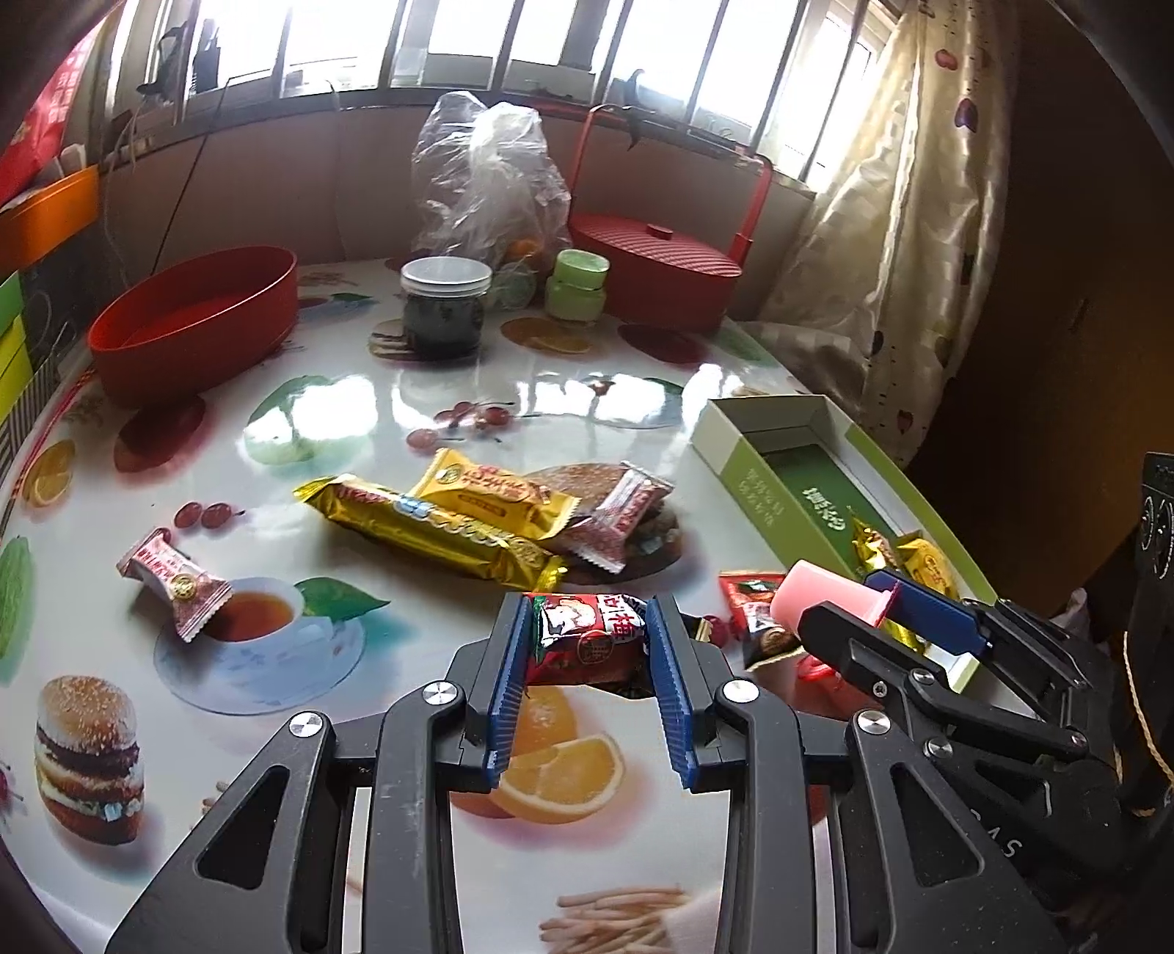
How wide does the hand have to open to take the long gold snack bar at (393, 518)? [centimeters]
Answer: Roughly 2.3 centimetres.
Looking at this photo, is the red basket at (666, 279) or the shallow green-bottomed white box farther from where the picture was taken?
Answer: The red basket.
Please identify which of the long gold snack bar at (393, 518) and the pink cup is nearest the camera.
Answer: The pink cup.
